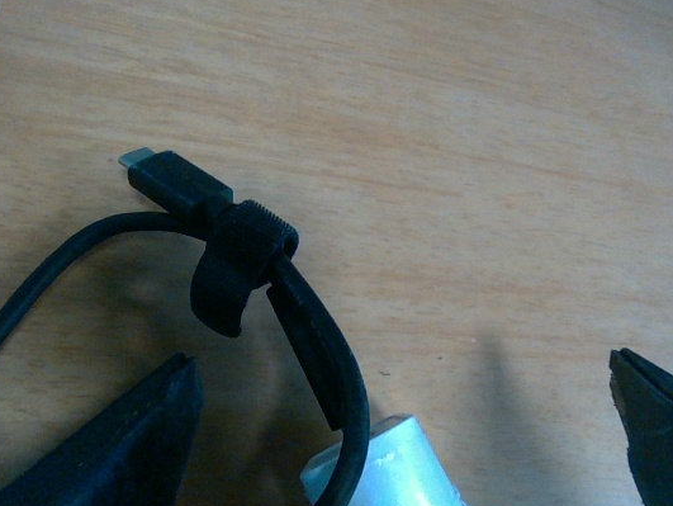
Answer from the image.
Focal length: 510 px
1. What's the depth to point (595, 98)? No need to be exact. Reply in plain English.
Roughly 9 in.
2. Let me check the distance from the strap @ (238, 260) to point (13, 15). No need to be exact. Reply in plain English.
It's about 4 in.
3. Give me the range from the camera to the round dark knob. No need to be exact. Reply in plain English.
This image doesn't seem to have a round dark knob in it.
